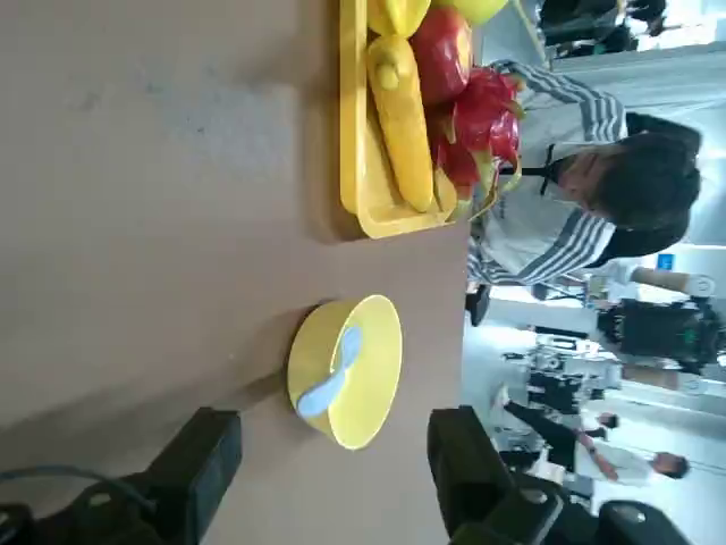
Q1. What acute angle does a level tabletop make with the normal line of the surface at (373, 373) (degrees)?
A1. approximately 26 degrees

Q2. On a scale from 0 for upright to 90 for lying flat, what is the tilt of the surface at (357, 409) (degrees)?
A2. approximately 28 degrees

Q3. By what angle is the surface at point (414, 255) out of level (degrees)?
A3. approximately 0 degrees

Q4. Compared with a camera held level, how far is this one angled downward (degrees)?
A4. approximately 29 degrees

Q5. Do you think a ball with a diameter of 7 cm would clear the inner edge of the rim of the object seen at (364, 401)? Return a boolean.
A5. true

